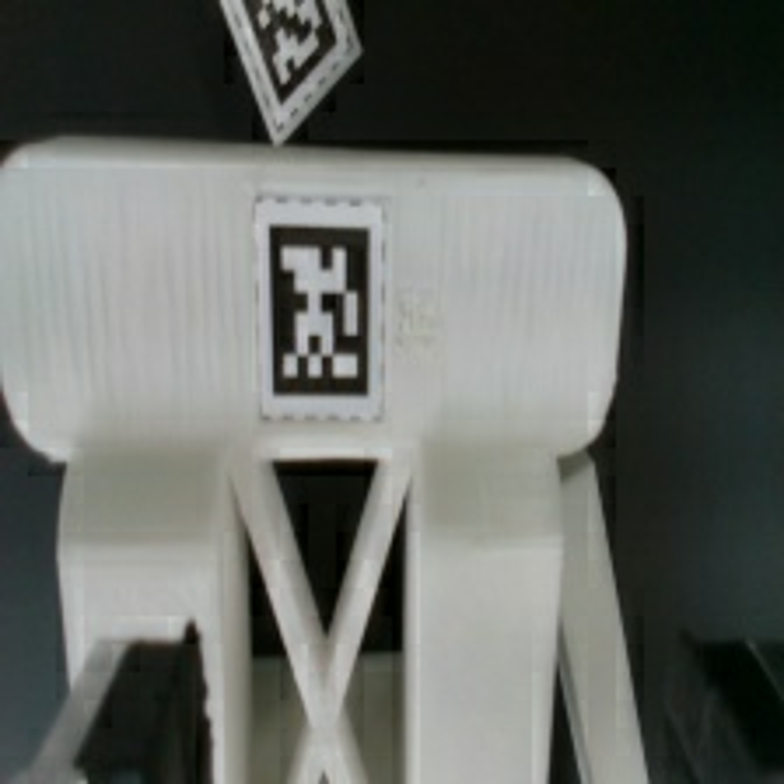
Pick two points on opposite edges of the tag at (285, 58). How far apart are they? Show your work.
Real size ~ 3.2 cm
Edges: (247, 73), (355, 33)
Apparent size = sqrt((355 - 247)**2 + (73 - 33)**2) = 115 px
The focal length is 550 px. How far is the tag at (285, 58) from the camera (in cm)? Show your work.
Distance = focal length * real size / apparent size = 550 * 3.2 / 115 = 15.3 cm
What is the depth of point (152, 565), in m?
0.112
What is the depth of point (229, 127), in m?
0.190
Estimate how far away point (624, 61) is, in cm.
19.9
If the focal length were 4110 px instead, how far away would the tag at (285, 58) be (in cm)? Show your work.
Distance = focal length * real size / apparent size = 4110 * 3.2 / 115 = 114.4 cm
